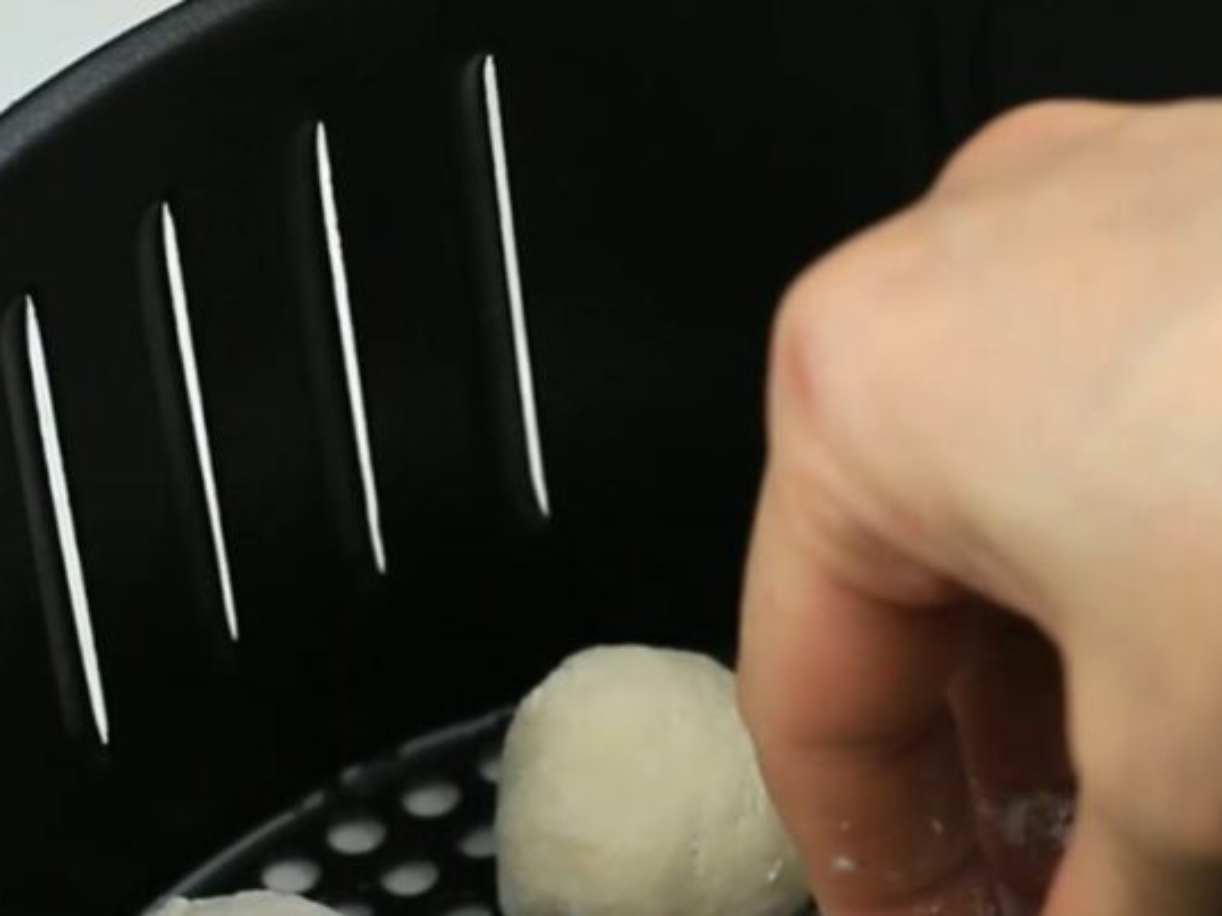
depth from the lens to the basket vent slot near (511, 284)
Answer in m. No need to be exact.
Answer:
Its depth is about 0.60 meters.
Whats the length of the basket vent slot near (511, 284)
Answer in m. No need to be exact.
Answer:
Maybe 0.06 meters.
